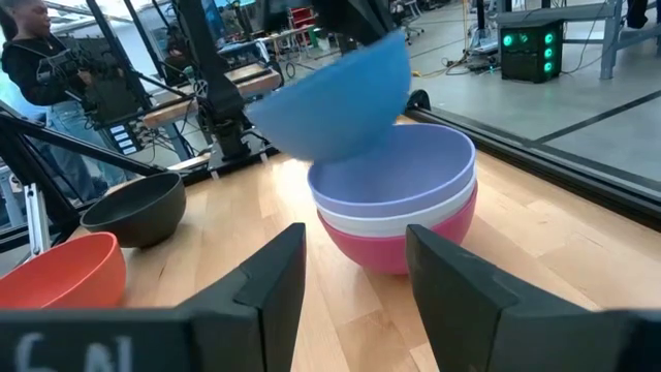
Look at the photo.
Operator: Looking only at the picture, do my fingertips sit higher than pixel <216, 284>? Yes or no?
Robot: yes
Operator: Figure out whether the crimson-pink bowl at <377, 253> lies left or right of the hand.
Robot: right
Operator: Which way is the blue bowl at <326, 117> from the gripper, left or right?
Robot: left
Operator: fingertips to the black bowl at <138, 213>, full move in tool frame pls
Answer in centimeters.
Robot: 27.4 centimeters to the left, then 14.1 centimeters down, then 31.4 centimeters forward
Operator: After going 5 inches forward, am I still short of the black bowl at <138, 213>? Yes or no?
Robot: yes
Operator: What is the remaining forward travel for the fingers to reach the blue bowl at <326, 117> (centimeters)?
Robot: roughly 14.7 centimeters
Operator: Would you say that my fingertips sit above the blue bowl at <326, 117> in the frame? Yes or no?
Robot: no
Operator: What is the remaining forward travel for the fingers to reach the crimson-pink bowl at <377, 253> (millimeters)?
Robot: roughly 130 millimeters
